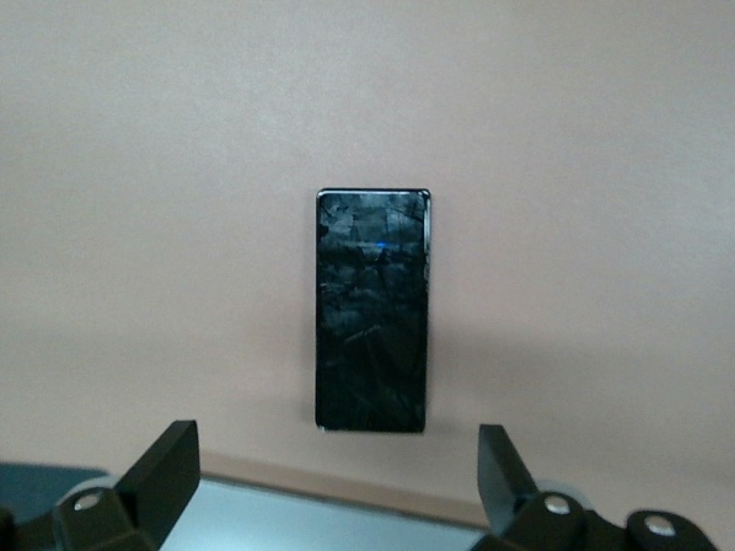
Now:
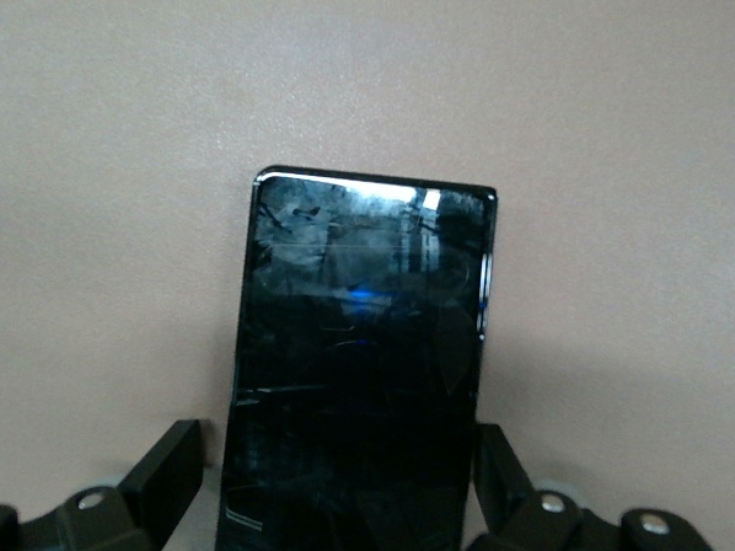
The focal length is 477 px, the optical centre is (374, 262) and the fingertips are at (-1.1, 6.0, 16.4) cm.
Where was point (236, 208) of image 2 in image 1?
[306, 210]
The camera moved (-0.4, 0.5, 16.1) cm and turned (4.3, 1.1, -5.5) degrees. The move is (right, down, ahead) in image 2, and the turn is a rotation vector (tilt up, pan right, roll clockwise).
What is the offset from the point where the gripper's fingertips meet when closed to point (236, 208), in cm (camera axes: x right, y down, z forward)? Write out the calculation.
Same point in image 1: (306, 210)
Lens distortion: small
Corrected for the turn = (306, 210) rotated by (-4.3, -1.1, 5.5) degrees = (301, 239)
Shift in x = 301 − 236 = 65 px
Pixels from centre = 301 − 374 = -73 px
Depth = (focal length × move right − pixels from centre × move ahead) / shift = (477 × (-0.4) − (-73) × 16.1) / 65 = (-190.8 − (-1175.3)) / 65 = 984.5 / 65 = 15.1 cm
Right of the camera = (x − centre x) × depth / focal length = (236 − 374) × 15.1 / 477 = -4.4 cm
Down from the camera = (y − centre y) × depth / focal length = (208 − 262) × 15.1 / 477 = -1.7 cm
From the fingertips = (right, down, depth) − fingertips = (-4.4, -1.7, 15.1) − (-1.1, 6.0, 16.4) = (-3.3, -7.7, -1.3) cm
Is that point where the fingertips would close? no
